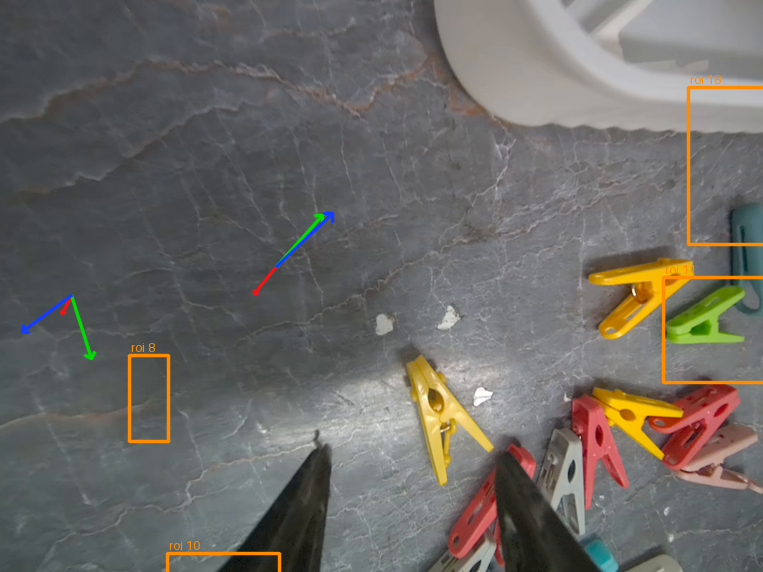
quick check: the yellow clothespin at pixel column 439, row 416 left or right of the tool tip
right
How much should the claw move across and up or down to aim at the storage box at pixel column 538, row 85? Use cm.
right 3.8 centimetres, up 9.4 centimetres
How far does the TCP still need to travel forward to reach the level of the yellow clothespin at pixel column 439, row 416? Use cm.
3.5 centimetres
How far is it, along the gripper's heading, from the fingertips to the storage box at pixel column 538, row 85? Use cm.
4.6 centimetres
